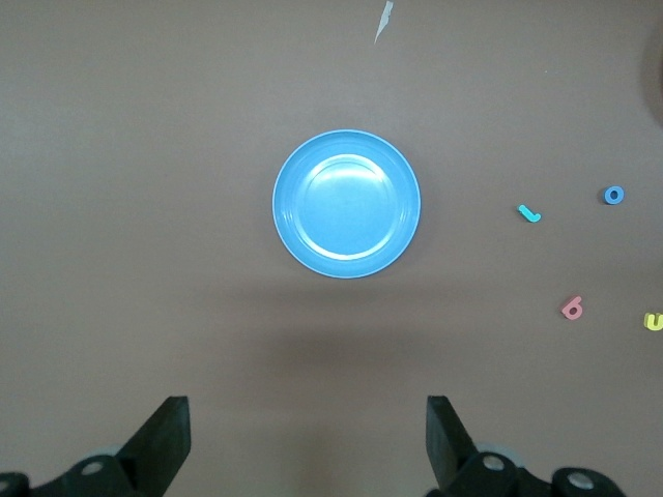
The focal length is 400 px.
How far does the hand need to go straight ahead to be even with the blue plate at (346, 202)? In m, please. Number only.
0.398
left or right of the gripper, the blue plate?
right
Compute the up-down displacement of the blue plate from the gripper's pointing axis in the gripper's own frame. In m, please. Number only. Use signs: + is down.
-0.097
